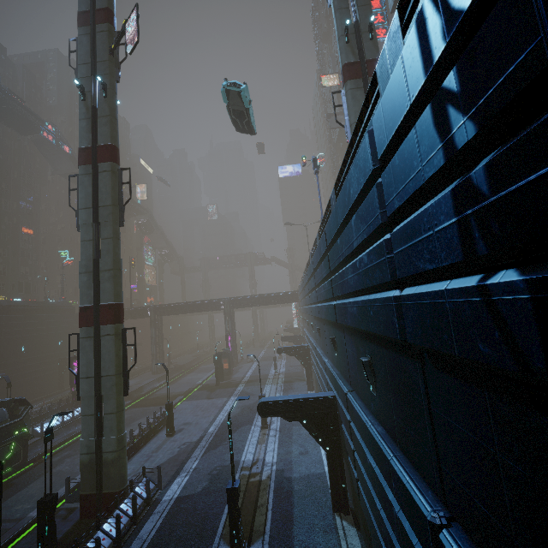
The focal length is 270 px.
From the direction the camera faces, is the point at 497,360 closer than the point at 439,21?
Yes

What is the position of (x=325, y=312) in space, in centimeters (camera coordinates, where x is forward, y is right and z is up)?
(1287, 243, -183)

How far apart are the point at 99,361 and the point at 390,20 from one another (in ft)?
210

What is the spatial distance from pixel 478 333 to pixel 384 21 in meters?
36.8

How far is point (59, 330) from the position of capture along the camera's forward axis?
44.4 metres

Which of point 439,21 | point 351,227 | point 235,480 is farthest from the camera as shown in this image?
point 235,480

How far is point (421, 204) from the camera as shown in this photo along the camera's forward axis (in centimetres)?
350

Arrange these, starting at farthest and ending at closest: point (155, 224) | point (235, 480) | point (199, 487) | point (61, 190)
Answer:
point (155, 224), point (61, 190), point (199, 487), point (235, 480)

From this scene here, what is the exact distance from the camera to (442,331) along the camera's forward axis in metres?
3.00

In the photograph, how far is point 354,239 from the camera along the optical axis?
6.24 m

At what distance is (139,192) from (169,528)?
77.1 m

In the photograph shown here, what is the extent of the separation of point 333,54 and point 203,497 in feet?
224

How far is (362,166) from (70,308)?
57462mm

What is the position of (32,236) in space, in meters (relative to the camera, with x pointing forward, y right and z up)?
(52.41, -46.10, 7.12)

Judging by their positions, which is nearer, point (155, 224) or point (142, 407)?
point (142, 407)

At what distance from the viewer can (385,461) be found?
18.6 ft

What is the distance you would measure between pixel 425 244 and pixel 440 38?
76.1 inches

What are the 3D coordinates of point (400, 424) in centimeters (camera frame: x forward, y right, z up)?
(520, 240, -285)

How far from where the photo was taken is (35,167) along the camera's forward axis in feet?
185

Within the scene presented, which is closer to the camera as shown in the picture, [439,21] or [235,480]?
[439,21]

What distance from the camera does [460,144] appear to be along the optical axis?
7.85 feet

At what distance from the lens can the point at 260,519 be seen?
12.1 meters

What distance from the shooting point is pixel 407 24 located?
3.98 meters
